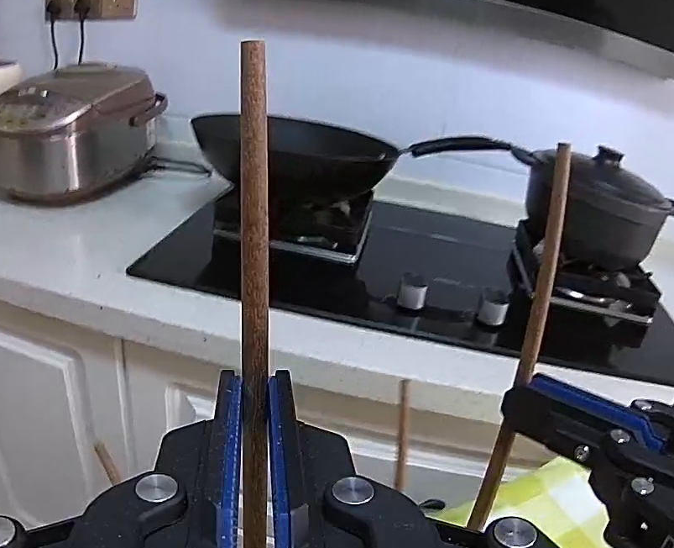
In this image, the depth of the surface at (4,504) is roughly 850 mm.
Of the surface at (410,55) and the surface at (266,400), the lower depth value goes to the surface at (266,400).
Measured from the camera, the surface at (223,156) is 655 mm away.
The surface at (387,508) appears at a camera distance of 77 mm.
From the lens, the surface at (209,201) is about 854 mm away.
